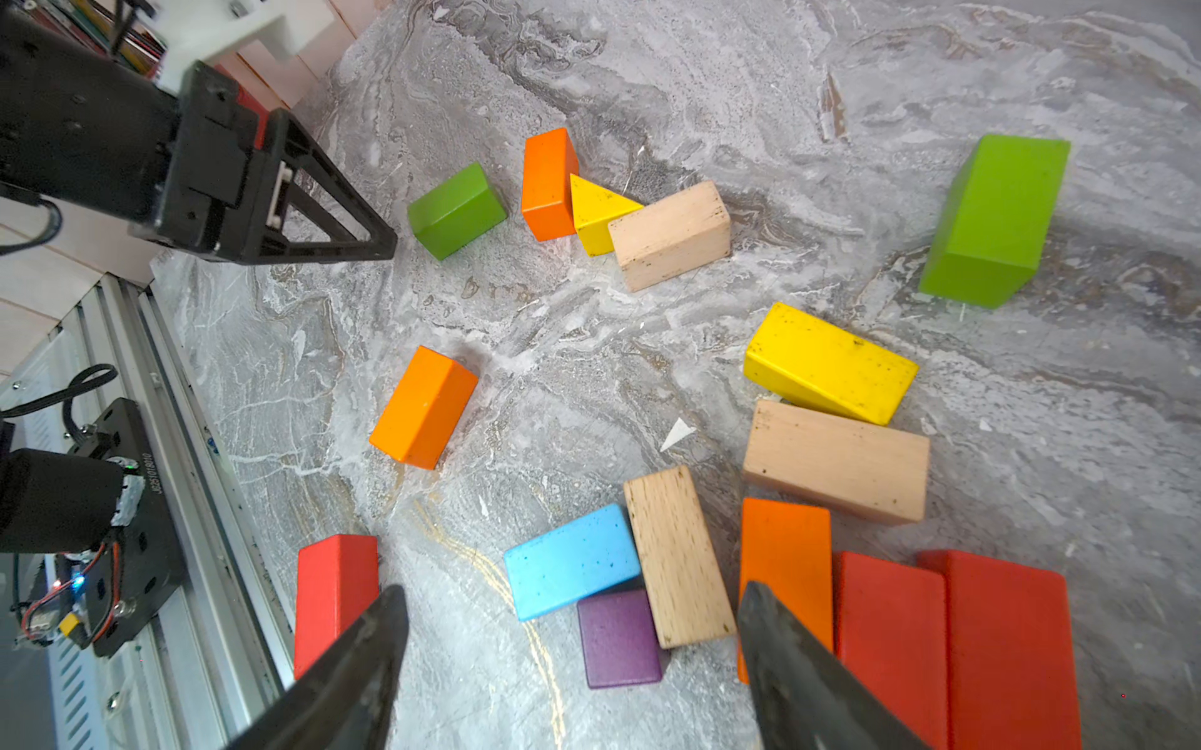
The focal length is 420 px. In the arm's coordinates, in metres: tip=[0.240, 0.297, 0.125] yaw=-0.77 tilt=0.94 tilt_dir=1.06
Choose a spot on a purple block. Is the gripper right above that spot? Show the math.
Purple block: pixel (618, 639)
Spot straight below the gripper: (646, 595)
Offset right in the image ≈ -0.012 m
Offset up in the image ≈ -0.015 m
Image right, in the arm's axes = (cos(yaw), sin(yaw)) = (cos(-0.77), sin(-0.77)) = (0.718, -0.696)
Image up, in the arm's axes = (-sin(yaw), cos(yaw)) = (0.696, 0.718)
Move = offset right × image right + offset up × image up = -0.012 × (0.718, -0.696) + (-0.015) × (0.696, 0.718) = (-0.019, -0.002) m
Target = tip + move = (0.240, 0.297) + (-0.019, -0.002) = (0.221, 0.295) m
Length of the move = √((-0.019)² + (-0.002)²) = 0.019 m
Lined up (within 0.02 m)? 0.019 < 0.02, so yes
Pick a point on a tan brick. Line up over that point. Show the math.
Tan brick: pixel (679, 559)
Spot straight below the gripper: (646, 595)
Offset right in the image ≈ 0.014 m
Offset up in the image ≈ 0.013 m
Image right, in the arm's axes = (cos(yaw), sin(yaw)) = (cos(-0.77), sin(-0.77)) = (0.718, -0.696)
Image up, in the arm's axes = (-sin(yaw), cos(yaw)) = (0.696, 0.718)
Move = offset right × image right + offset up × image up = 0.014 × (0.718, -0.696) + 0.013 × (0.696, 0.718) = (0.019, 0.000) m
Target = tip + move = (0.240, 0.297) + (0.019, 0.000) = (0.259, 0.297) m
Length of the move = √(0.019² + 0.000²) = 0.019 m
Lined up to begin with (within 0.02 m)? 0.019 < 0.02, so yes
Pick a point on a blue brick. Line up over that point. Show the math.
Blue brick: pixel (572, 560)
Spot straight below the gripper: (646, 595)
Offset right in the image ≈ -0.031 m
Offset up in the image ≈ 0.012 m
Image right, in the arm's axes = (cos(yaw), sin(yaw)) = (cos(-0.77), sin(-0.77)) = (0.718, -0.696)
Image up, in the arm's axes = (-sin(yaw), cos(yaw)) = (0.696, 0.718)
Move = offset right × image right + offset up × image up = -0.031 × (0.718, -0.696) + 0.012 × (0.696, 0.718) = (-0.014, 0.030) m
Target = tip + move = (0.240, 0.297) + (-0.014, 0.030) = (0.226, 0.327) m
Length of the move = √((-0.014)² + 0.030²) = 0.033 m
Lined up to begin with (within 0.02 m)? 0.033 ≥ 0.02, so no
